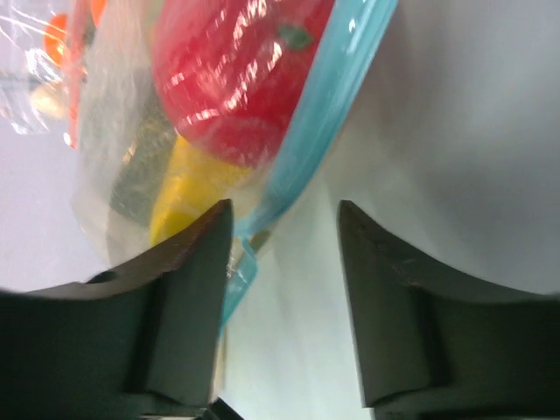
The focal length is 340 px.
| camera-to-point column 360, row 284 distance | 12.9 centimeters. |
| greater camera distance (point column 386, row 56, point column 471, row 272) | Point column 386, row 56. |
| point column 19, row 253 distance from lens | 87.1 centimeters. |
